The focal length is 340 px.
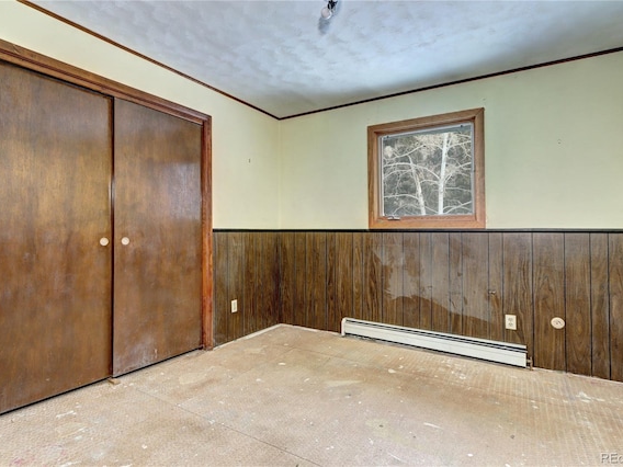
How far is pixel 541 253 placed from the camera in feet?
7.86

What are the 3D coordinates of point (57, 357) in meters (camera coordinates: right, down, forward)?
(-1.46, 0.72, 2.01)

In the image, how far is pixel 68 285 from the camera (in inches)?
81.2

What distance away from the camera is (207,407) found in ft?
6.26

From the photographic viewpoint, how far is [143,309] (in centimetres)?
242

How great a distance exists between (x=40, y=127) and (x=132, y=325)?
4.31ft

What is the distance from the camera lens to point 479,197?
2.60 metres

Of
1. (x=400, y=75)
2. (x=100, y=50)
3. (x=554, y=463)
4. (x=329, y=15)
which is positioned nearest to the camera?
(x=554, y=463)

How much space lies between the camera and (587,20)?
6.17 ft

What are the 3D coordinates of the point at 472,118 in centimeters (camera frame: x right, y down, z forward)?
(127, -90, 266)

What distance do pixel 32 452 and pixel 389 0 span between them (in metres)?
2.72

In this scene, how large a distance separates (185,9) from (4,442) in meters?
2.30

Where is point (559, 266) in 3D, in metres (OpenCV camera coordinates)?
(1.73, 0.23, 2.33)

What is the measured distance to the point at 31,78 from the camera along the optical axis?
6.22ft

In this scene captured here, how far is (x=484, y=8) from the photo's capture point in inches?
71.0

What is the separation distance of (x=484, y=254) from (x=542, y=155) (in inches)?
32.1

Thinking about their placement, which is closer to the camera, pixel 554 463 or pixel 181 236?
pixel 554 463

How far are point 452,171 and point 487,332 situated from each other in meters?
1.29

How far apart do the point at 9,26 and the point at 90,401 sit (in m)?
2.03

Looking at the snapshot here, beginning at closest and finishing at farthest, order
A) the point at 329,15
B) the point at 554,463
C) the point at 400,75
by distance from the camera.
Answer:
the point at 554,463 < the point at 329,15 < the point at 400,75

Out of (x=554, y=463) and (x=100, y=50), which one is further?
(x=100, y=50)

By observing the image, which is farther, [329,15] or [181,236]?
[181,236]

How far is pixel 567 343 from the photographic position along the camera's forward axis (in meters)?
2.31
